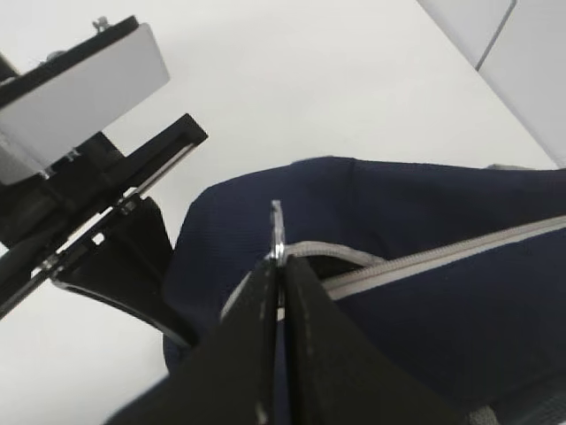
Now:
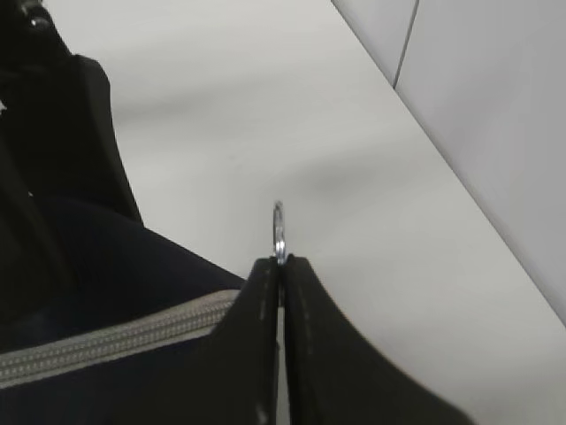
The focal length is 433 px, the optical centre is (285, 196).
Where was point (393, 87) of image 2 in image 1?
[477, 69]
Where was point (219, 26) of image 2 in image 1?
[308, 15]
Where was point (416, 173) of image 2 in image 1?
[511, 149]
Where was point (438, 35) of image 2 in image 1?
[536, 30]
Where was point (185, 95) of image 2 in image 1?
[293, 83]
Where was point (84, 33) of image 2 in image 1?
[183, 24]
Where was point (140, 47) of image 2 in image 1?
[240, 37]
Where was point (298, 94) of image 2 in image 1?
[394, 79]
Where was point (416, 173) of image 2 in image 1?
[511, 148]
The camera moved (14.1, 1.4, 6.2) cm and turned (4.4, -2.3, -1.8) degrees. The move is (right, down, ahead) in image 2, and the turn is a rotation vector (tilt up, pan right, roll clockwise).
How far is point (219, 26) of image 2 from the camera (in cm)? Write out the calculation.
Same point in image 1: (308, 15)
Lens distortion: small
Without the rotation = (308, 15) rotated by (-4.4, 2.3, 1.8) degrees = (330, 53)
Disparity in x = 330 − 219 = 111 px
Pixels from centre = 330 − 285 = 45 px
Depth = (focal length × move right − pixels from centre × move ahead) / disparity = (433 × 14.1 − 45 × 6.2) / 111 = (6105.3 − 279) / 111 = 5826.3 / 111 = 52.5 cm
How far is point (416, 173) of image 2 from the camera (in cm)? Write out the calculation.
Same point in image 1: (511, 149)
Lens distortion: small
Without the rotation = (511, 149) rotated by (-4.4, 2.3, 1.8) degrees = (533, 189)
Disparity in x = 533 − 416 = 117 px
Pixels from centre = 533 − 285 = 248 px
Depth = (focal length × move right − pixels from centre × move ahead) / disparity = (433 × 14.1 − 248 × 6.2) / 117 = (6105.3 − 1537.6) / 117 = 4567.7 / 117 = 39.0 cm
